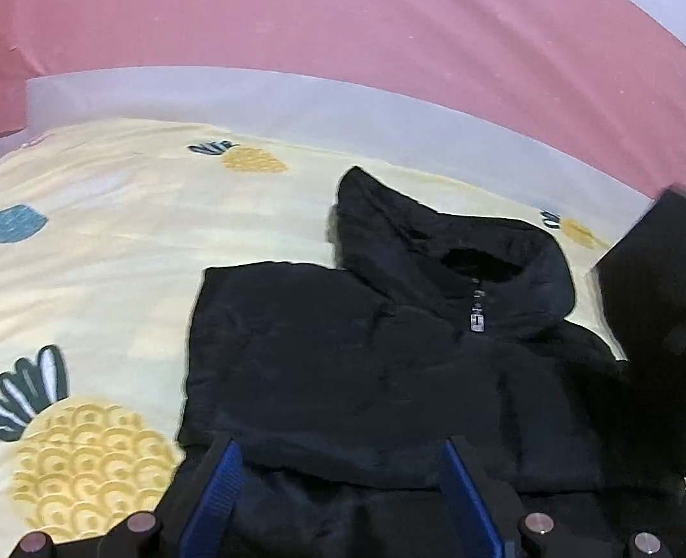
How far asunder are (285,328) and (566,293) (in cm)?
33.6

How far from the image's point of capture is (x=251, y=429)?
0.651 ft

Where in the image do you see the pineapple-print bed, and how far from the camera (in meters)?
(42,297), 0.288 meters

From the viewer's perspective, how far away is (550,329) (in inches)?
15.14

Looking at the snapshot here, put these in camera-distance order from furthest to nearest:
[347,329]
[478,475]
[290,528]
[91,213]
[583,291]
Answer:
1. [583,291]
2. [91,213]
3. [347,329]
4. [290,528]
5. [478,475]

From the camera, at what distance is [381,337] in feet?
0.873

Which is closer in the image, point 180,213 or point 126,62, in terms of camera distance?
point 180,213

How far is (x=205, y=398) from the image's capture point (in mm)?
206

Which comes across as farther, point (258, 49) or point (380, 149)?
point (380, 149)

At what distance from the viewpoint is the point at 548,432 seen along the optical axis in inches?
9.21

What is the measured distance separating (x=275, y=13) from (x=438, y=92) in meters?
0.348

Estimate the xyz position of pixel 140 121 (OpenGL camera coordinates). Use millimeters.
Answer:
(-397, 329, -681)

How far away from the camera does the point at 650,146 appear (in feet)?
2.413

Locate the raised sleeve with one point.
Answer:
[678, 291]

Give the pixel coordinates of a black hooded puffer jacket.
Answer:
[382, 374]

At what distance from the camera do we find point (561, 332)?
0.388 metres

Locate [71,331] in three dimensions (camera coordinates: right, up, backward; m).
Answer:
(-0.222, -0.034, -0.269)

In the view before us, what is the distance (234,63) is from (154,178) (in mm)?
312

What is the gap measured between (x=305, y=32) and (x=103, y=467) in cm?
74.5

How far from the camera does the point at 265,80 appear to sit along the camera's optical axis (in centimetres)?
69.4
